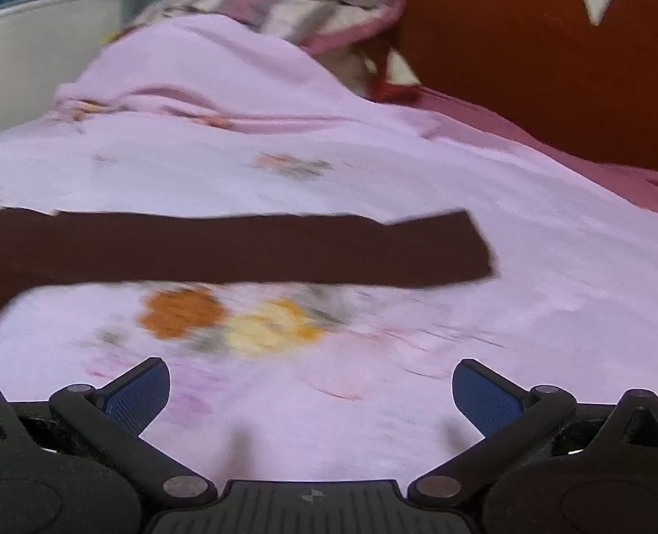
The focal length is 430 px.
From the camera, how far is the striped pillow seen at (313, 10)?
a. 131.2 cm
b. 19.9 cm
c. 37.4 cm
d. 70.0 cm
d

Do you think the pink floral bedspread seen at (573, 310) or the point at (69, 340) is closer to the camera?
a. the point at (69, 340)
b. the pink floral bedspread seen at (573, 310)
a

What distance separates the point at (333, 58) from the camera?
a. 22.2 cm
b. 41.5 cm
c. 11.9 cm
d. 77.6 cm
d

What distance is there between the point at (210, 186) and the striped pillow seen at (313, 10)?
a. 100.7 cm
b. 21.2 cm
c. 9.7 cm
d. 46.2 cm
d

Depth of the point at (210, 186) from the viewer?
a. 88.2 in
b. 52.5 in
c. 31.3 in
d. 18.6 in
d

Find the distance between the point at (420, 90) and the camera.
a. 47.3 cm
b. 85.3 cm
b

